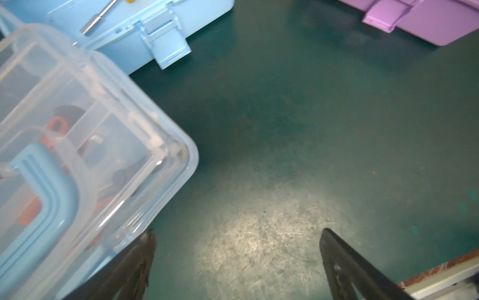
Operator check: the latch near x=165, y=41 left or right of TCP? left
For the fingers to point straight at the blue handle near x=50, y=182, how much horizontal and vertical travel is needed? A rough figure will do. Spell it out. left by twelve centimetres / up by two centimetres
What's the image-vertical offset of the latch near x=165, y=41 from the gripper's line in the wrist camera? A rough figure will do. Spell it out. up by ten centimetres
How deep is the latch near x=165, y=41 relative to the fingertips, in the gripper's pointing direction? A rough figure will do. Spell it out. eighteen centimetres
Give the along-axis distance from the fingertip plane to the blue handle near x=50, y=182. A rough figure will do. Spell it out. two centimetres
